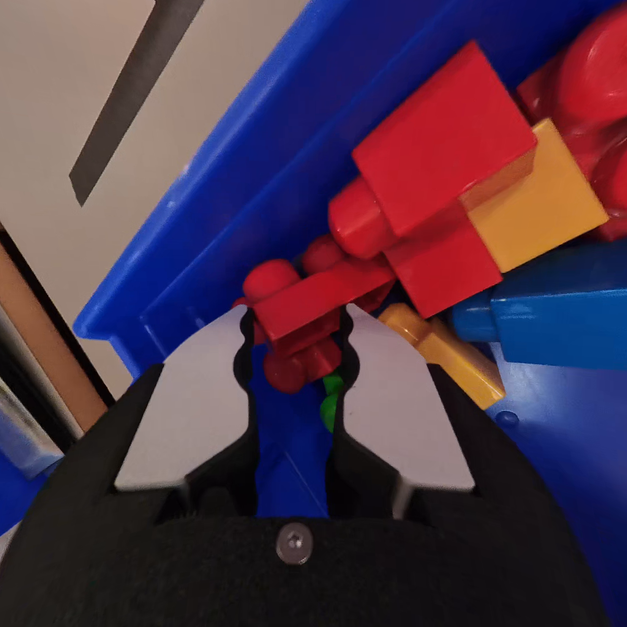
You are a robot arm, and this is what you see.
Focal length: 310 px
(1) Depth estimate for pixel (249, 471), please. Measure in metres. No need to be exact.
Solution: 0.07 m
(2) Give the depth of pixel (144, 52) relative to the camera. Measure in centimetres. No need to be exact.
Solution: 19 cm
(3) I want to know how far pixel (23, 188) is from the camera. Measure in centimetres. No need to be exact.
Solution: 27 cm
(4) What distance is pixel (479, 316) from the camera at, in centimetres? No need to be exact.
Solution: 13 cm
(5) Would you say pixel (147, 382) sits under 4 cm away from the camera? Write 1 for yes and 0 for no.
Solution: 0
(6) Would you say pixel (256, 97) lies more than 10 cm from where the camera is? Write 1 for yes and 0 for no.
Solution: 0
